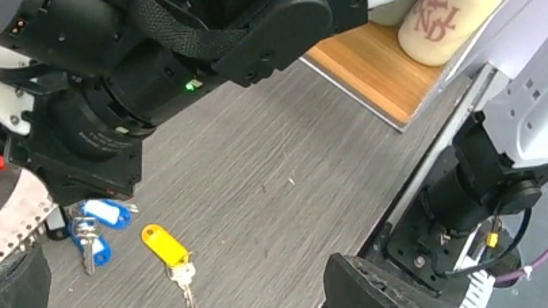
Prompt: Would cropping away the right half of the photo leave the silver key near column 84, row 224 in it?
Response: yes

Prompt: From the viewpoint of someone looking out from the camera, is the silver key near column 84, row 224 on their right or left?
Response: left

